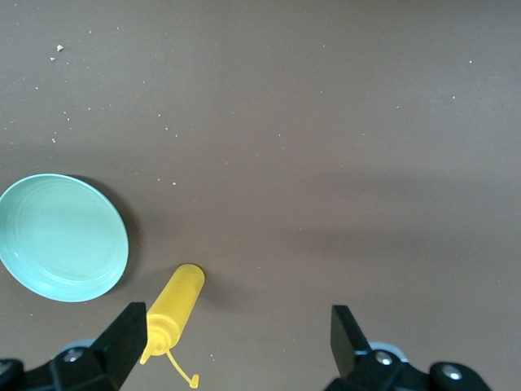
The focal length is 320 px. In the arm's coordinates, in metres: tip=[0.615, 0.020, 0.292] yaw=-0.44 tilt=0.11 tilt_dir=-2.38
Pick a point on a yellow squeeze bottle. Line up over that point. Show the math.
Yellow squeeze bottle: at (168, 313)
Where the gripper would land: (261, 194)
Error right in the image: about -0.104 m
Error up in the image: about -0.117 m
Image right, in the arm's axes = (cos(yaw), sin(yaw)) = (cos(-0.44), sin(-0.44)) = (0.905, -0.426)
Image up, in the arm's axes = (-sin(yaw), cos(yaw)) = (0.426, 0.905)
Move = error right * image right + error up * image up = -0.104 * (0.905, -0.426) + (-0.117) * (0.426, 0.905) = (-0.144, -0.062) m
New position = tip + move = (0.615, 0.020) + (-0.144, -0.062) = (0.471, -0.042) m
Length of the move = sqrt((-0.144)^2 + (-0.062)^2) = 0.157 m
Lined up before the move (within 0.02 m)? 0.157 >= 0.02, so no
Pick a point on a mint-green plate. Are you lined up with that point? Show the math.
Mint-green plate: at (63, 240)
Where the gripper would land: (261, 194)
Error right in the image: about -0.300 m
Error up in the image: about -0.071 m
Image right, in the arm's axes = (cos(yaw), sin(yaw)) = (cos(-0.44), sin(-0.44)) = (0.905, -0.426)
Image up, in the arm's axes = (-sin(yaw), cos(yaw)) = (0.426, 0.905)
Move = error right * image right + error up * image up = -0.300 * (0.905, -0.426) + (-0.071) * (0.426, 0.905) = (-0.302, 0.064) m
New position = tip + move = (0.615, 0.020) + (-0.302, 0.064) = (0.313, 0.084) m
Length of the move = sqrt((-0.302)^2 + 0.064^2) = 0.309 m
Lined up (within 0.02 m)? 0.309 >= 0.02, so no
